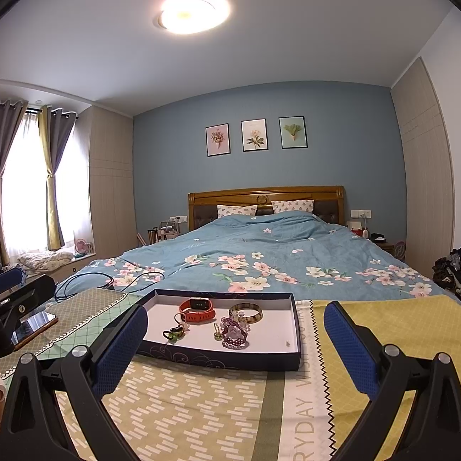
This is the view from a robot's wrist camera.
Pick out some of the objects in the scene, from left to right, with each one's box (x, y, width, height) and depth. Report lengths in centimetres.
blue floral bedspread: [66, 211, 379, 89], 114.1 cm
dark blue shallow box: [138, 289, 163, 82], 30.9 cm
red smart watch: [179, 298, 37, 25], 42.3 cm
framed flower picture: [206, 124, 24, 33], 245.2 cm
white patterned pillow: [217, 205, 40, 13], 240.1 cm
purple beaded hair tie: [220, 312, 30, 37], 33.5 cm
brown bracelet: [229, 302, 34, 22], 37.4 cm
framed flower picture: [241, 119, 27, 32], 232.0 cm
white patterned pillow: [271, 200, 43, 14], 211.2 cm
framed flower picture: [279, 117, 28, 32], 219.8 cm

